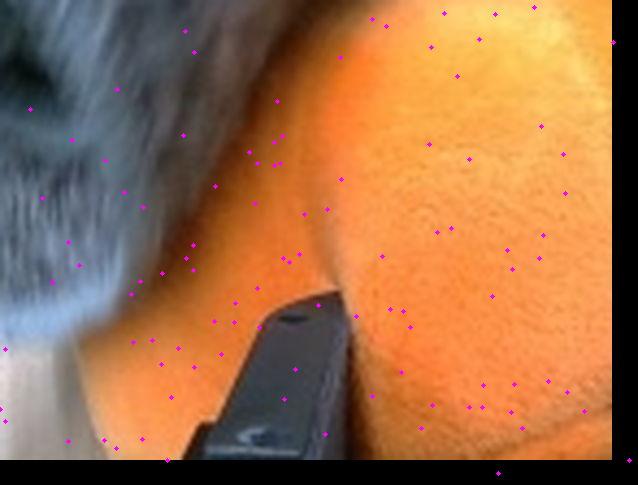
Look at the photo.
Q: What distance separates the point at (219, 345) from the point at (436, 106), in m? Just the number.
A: 0.037
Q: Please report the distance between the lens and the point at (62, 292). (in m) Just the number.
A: 0.122
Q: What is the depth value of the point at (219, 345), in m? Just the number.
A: 0.105
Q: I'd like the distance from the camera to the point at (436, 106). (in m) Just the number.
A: 0.087
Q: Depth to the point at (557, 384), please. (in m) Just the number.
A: 0.081
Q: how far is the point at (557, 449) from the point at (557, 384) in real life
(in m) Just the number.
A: 0.006
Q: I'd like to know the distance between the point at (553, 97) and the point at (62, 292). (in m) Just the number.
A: 0.068
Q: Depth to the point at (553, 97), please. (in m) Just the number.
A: 0.084
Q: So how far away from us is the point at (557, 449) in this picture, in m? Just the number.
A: 0.081
